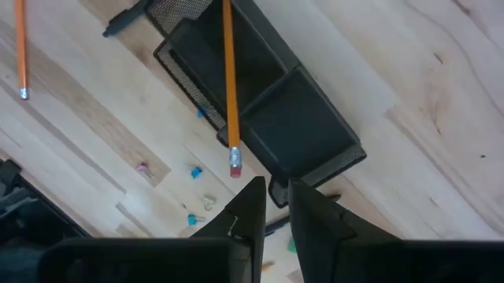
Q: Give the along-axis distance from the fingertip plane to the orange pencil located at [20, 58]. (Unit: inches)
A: 10.1
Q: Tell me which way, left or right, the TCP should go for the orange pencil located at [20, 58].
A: left
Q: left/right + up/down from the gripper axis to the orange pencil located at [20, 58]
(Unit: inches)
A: left by 12.6 / up by 1.7
